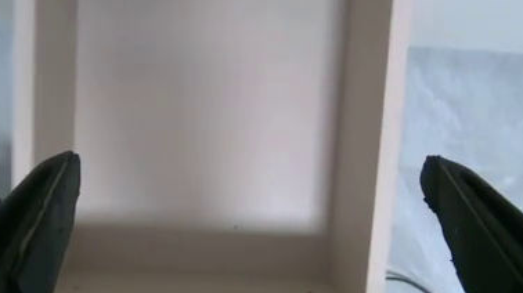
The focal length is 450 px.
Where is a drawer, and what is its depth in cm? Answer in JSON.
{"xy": [242, 163], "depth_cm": 54.5}
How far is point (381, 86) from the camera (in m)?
0.418
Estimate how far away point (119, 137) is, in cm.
54.0
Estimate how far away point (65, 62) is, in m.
0.500
